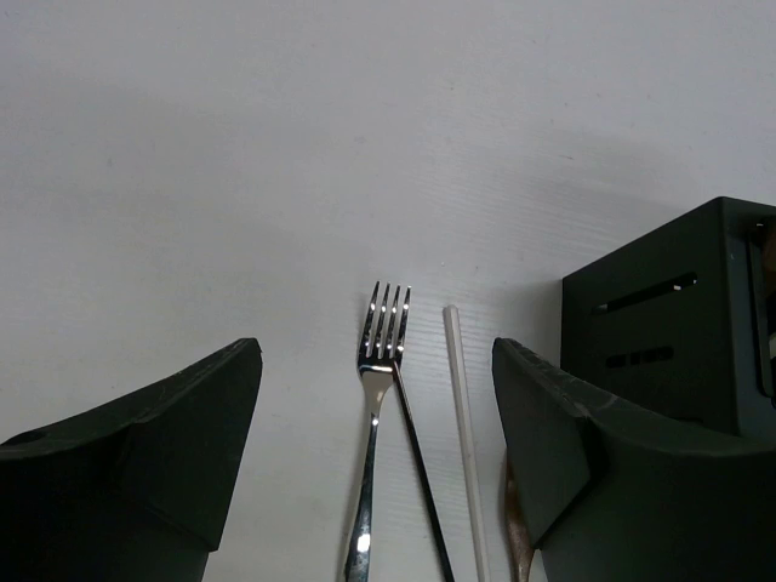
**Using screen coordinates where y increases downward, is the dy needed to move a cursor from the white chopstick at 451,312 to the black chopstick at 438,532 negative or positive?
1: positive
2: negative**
1

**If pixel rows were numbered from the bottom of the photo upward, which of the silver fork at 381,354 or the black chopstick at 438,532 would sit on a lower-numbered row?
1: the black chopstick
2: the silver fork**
1

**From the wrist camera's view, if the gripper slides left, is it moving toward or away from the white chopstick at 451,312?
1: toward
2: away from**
2

